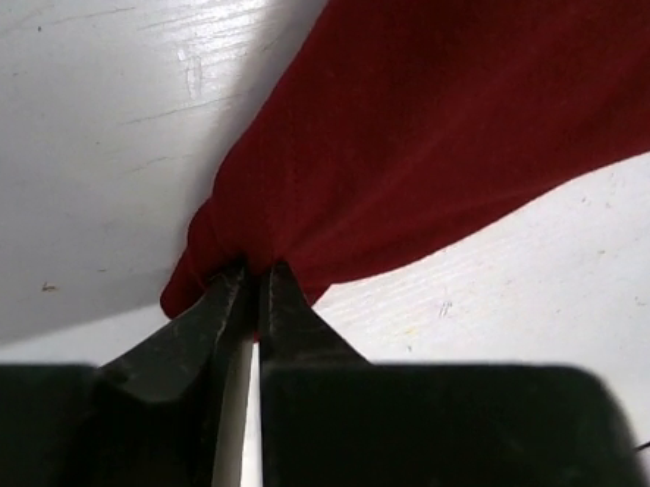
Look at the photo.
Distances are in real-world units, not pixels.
> Can you measure the spot at 131,153 to the spot at 116,345?
I'd say 5.8 centimeters.
> Identify whichever of the spot at 213,137 and the spot at 116,345 lies farther from the camera.
Looks like the spot at 116,345.
> From this vantage point, how far off is the spot at 131,153?
11.9 centimeters, roughly.
> Depth to the spot at 514,137, please.
The camera is 15.1 centimeters from the spot at 514,137.
> Give me the depth of the spot at 452,115.
Looks like 13.3 centimeters.
> Kindly provide the distance between the spot at 514,137 and the spot at 213,137.
About 7.8 centimeters, straight-line.
> the spot at 153,355 or the spot at 436,486 nearer to camera
Closer: the spot at 436,486
